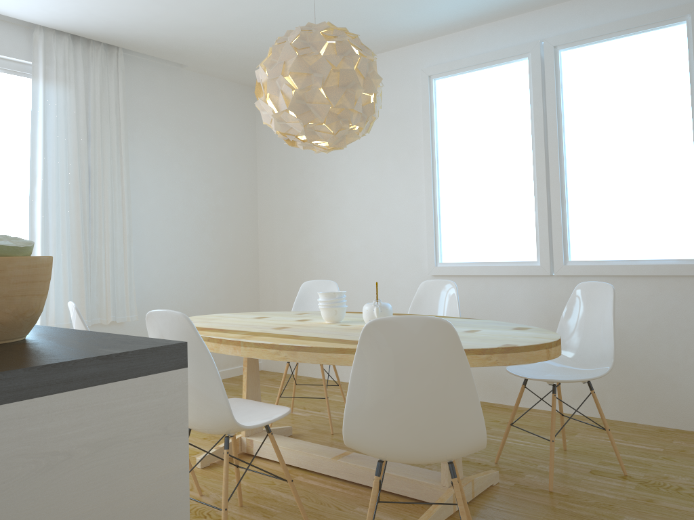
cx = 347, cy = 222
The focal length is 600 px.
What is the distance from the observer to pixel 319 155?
5278mm

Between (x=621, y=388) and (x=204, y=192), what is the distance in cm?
357

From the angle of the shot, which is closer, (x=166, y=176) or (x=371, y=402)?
(x=371, y=402)

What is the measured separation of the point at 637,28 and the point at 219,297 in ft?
12.5

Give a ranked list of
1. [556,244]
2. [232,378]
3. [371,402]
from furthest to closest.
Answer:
[232,378]
[556,244]
[371,402]

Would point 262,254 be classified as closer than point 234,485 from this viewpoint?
No

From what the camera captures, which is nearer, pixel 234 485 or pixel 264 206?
pixel 234 485

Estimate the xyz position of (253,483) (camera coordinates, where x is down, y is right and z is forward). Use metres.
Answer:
(1.24, -0.44, 2.85)

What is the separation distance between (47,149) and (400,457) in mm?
3491

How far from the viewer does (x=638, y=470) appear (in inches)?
113

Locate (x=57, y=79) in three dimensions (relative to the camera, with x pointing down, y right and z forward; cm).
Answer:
(-100, -203, 421)

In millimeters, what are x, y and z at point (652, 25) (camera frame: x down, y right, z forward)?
(-1186, 1842, 3610)

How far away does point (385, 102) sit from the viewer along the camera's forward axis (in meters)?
4.85

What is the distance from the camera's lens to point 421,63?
4.65 metres

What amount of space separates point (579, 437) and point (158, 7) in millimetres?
3669

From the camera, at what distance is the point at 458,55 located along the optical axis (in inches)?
175

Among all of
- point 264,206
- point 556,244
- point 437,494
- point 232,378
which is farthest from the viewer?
point 264,206

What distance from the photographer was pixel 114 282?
14.7 ft

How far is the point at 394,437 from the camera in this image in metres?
1.77

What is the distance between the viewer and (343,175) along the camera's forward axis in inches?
201

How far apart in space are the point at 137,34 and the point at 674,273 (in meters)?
3.89

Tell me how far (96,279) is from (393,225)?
7.42 ft

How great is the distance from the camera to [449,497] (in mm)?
2419
